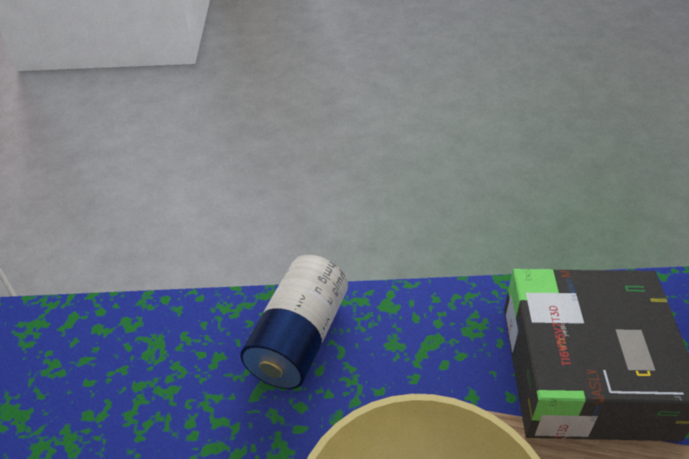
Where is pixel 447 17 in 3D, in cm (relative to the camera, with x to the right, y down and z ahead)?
(35.9, -74.0, 231.7)

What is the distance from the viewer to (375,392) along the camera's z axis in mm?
322

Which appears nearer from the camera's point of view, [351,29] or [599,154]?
[599,154]

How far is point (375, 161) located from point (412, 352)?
1.442m

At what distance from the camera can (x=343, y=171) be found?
5.677ft

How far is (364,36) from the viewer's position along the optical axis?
223.3cm

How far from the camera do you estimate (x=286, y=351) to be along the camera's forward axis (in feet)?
0.995

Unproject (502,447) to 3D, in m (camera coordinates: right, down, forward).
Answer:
(0.065, 0.090, 0.273)

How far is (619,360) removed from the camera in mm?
292

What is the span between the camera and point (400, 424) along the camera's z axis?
28.6 centimetres

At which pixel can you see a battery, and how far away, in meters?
[295,323], 0.313 meters

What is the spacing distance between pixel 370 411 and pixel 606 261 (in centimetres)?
133.8

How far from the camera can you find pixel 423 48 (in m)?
2.170

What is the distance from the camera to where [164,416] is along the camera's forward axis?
316mm

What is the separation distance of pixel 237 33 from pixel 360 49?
43.6cm

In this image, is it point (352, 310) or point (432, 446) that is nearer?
point (432, 446)

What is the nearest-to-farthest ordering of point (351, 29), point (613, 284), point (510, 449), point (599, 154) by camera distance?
point (510, 449) → point (613, 284) → point (599, 154) → point (351, 29)

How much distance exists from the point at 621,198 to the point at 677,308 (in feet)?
4.526
